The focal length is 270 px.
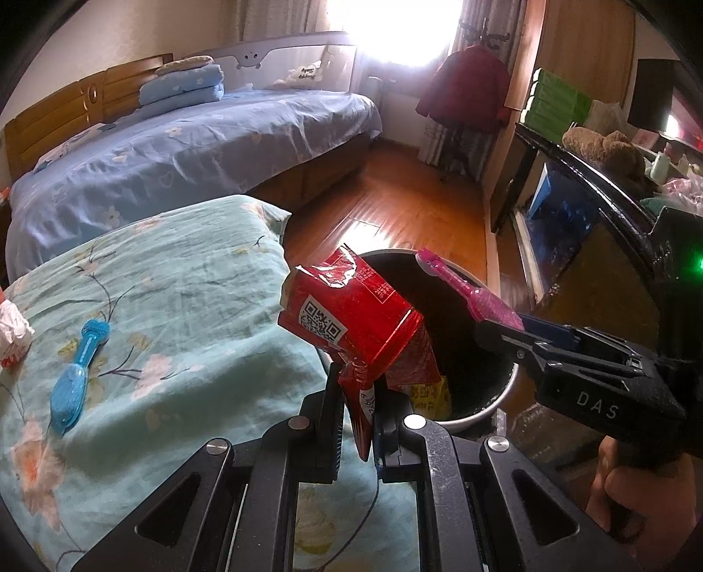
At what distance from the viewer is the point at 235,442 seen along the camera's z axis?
0.131 meters

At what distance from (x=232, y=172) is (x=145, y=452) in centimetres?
67.4

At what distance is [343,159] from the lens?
1267 mm

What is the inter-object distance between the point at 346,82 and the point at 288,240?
1171mm

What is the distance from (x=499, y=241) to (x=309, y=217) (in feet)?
2.738

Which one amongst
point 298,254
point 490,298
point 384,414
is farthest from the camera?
point 298,254

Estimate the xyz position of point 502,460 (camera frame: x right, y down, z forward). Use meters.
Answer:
(0.039, 0.042, 0.055)

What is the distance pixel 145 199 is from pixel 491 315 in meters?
0.586

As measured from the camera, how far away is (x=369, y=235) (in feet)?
3.751

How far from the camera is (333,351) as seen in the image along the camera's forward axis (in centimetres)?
9.4

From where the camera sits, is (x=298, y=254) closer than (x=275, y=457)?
No

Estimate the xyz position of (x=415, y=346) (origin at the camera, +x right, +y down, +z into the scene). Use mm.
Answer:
(26, 19, 114)

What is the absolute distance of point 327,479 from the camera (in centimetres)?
6.5

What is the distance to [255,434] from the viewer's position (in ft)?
0.449

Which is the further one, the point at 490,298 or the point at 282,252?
the point at 282,252

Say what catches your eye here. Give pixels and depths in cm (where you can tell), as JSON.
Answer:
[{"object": "dark cabinet", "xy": [571, 211], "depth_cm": 49.2}, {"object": "blue bed", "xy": [175, 145], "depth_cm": 42.4}, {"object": "crumpled white wrapper", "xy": [13, 332]}, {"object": "blue pouch", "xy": [77, 374]}, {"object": "black trash bin", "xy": [496, 398], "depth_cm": 19.7}, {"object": "torn red snack wrapper", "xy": [347, 321], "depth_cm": 8.5}]

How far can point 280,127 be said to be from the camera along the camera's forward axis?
694 mm

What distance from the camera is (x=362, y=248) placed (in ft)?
3.537
